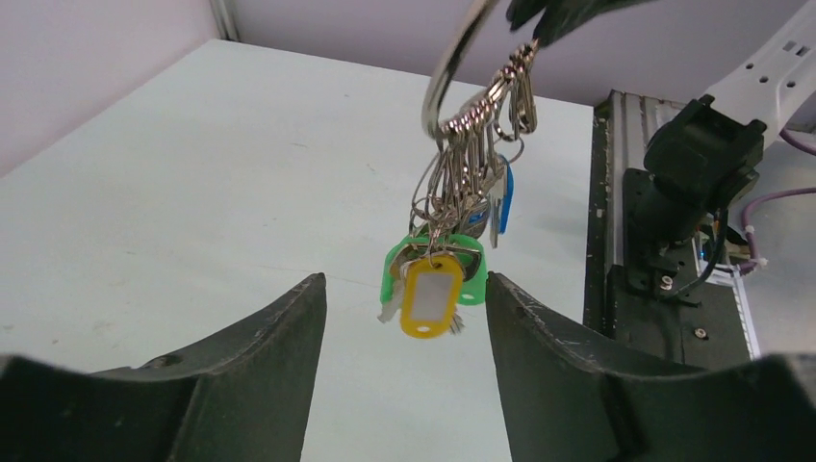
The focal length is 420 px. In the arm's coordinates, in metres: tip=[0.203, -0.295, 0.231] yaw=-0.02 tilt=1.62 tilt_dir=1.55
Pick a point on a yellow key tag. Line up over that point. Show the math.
Yellow key tag: at (434, 279)
Where the gripper would land: (406, 459)
Gap right in the picture ~ 0.011 m
Gap up in the picture ~ 0.011 m
Picture right, in the arm's axes = (cos(yaw), sin(yaw)) = (cos(-0.02), sin(-0.02)) = (1.000, -0.020)
Picture up, in the arm's axes = (-sin(yaw), cos(yaw)) = (0.020, 1.000)
Move = gap right * picture right + gap up * picture up = 0.011 * (1.000, -0.020) + 0.011 * (0.020, 1.000) = (0.011, 0.011) m
New position = tip + move = (0.203, -0.295) + (0.011, 0.011) = (0.214, -0.284) m
Length of the move = sqrt(0.011**2 + 0.011**2) = 0.016 m
Lined up before the move (within 0.02 m)? 0.016 < 0.02, so yes
